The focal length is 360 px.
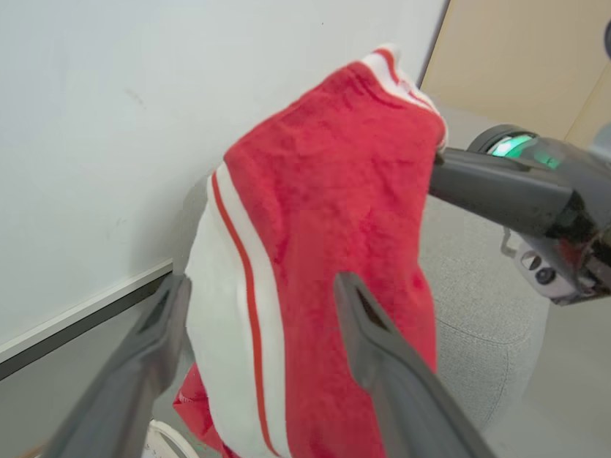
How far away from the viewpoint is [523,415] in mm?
723

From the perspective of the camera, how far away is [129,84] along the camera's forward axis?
54.9cm

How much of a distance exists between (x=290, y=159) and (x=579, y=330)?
1.149m

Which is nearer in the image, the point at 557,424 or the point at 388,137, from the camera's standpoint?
the point at 388,137

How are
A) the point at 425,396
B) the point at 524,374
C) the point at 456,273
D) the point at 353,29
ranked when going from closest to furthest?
the point at 425,396 < the point at 524,374 < the point at 456,273 < the point at 353,29

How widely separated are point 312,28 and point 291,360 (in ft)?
3.120

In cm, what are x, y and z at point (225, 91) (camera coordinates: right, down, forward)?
(-16.6, -28.5, 74.5)

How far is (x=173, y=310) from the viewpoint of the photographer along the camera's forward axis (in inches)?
3.40

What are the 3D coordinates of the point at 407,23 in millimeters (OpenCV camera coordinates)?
(347, -712, 1331)

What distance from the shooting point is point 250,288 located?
0.133 metres

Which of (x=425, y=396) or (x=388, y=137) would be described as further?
(x=388, y=137)

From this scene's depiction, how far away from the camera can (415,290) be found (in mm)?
125

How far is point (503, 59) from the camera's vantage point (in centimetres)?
114.9

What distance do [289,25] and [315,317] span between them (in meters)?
0.861

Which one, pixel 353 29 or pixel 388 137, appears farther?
pixel 353 29

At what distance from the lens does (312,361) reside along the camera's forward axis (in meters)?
0.125

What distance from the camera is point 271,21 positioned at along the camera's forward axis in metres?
0.777

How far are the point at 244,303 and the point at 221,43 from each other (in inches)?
26.95

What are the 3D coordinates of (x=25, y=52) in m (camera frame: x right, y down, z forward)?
(-0.349, -0.224, 0.408)

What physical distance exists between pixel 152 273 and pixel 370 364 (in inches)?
30.07

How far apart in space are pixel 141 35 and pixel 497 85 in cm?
104.6

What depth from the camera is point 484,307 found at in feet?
1.477

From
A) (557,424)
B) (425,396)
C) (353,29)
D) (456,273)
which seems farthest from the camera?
(353,29)
